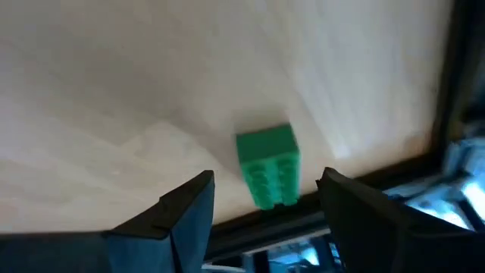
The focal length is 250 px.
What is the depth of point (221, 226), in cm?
25.2
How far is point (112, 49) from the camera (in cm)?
8.4
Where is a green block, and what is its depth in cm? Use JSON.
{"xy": [267, 164], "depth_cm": 12.8}
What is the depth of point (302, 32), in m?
0.09
